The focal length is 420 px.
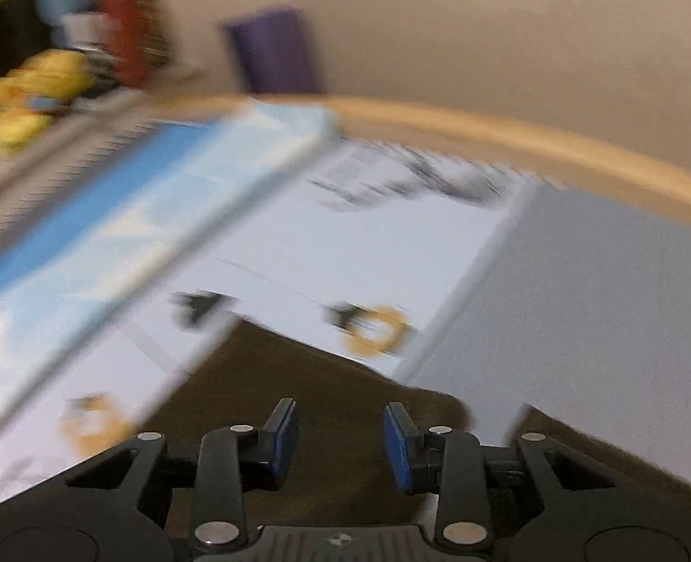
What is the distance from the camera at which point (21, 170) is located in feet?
2.91

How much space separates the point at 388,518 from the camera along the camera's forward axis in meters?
0.23

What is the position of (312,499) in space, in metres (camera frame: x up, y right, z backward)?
(-0.142, -0.022, -0.248)

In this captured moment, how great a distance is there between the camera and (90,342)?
0.43 meters

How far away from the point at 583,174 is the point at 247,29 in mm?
955

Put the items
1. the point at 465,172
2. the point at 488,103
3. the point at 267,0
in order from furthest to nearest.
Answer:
the point at 267,0, the point at 488,103, the point at 465,172

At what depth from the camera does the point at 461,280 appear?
1.264 ft

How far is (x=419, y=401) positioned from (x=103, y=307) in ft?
1.31

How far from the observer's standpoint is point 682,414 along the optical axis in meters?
0.23

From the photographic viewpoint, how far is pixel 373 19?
91.7 centimetres

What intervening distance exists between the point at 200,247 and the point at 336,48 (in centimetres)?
82.0

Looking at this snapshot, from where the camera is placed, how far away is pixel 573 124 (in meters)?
0.75

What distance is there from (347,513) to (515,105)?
88.2 cm

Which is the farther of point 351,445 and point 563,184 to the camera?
point 563,184

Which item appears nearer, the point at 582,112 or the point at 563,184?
the point at 563,184

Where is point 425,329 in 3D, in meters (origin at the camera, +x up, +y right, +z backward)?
(-0.040, 0.068, -0.352)

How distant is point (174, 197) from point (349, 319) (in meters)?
0.45

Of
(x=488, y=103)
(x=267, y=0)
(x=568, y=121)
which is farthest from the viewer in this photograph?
(x=267, y=0)

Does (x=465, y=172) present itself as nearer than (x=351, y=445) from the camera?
No

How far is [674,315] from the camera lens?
11.64 inches

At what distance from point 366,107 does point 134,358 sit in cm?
52.2

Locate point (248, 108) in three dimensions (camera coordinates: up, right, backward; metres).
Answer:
(0.347, -0.192, -0.781)

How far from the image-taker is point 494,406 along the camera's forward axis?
0.28 meters
